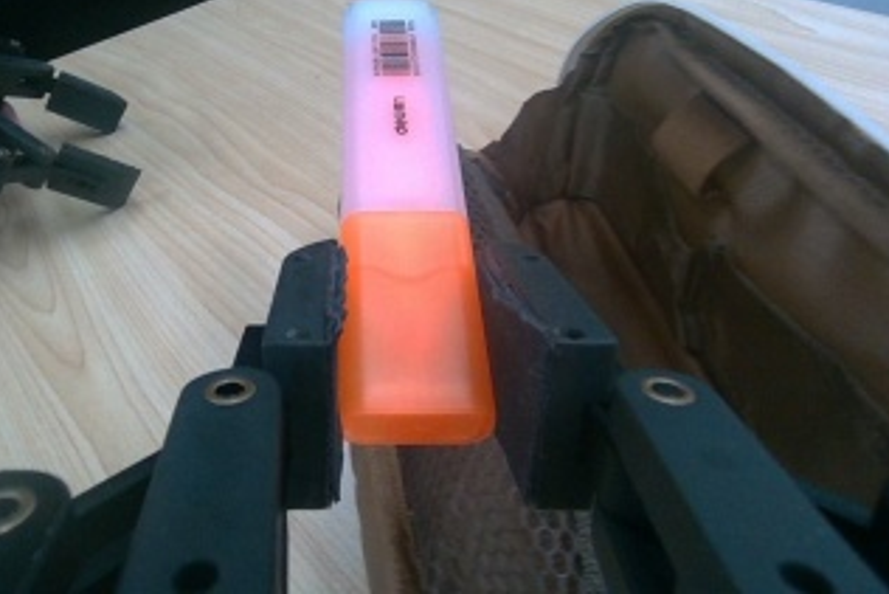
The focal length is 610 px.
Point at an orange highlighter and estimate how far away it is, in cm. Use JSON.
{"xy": [414, 381], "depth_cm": 8.6}
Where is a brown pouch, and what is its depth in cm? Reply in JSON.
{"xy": [746, 235], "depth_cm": 15.7}
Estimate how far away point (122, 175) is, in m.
0.303
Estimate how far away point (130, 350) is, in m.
0.249
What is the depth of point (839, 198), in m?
0.128
